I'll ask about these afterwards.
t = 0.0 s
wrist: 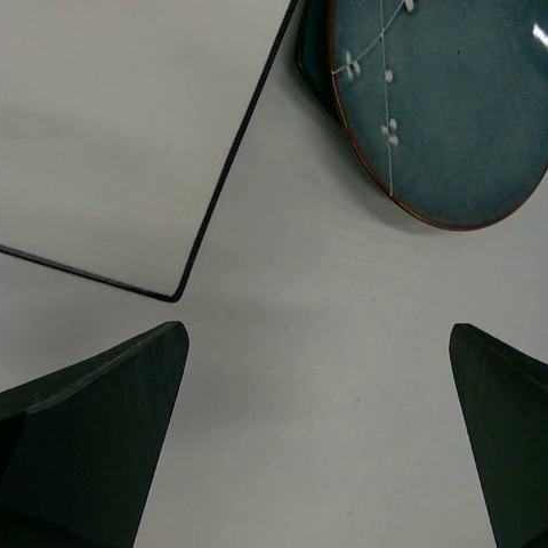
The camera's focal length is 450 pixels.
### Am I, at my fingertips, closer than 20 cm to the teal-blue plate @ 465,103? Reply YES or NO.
NO.

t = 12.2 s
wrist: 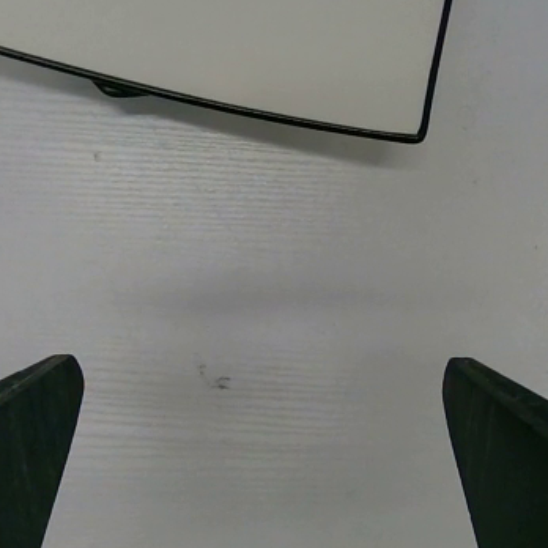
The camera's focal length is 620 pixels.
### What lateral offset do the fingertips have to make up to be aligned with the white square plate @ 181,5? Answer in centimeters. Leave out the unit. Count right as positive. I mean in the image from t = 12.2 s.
-3.6

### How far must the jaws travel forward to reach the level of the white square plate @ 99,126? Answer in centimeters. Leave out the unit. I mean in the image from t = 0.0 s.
11.3

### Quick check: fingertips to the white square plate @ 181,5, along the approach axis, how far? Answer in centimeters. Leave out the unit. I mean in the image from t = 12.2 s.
16.2

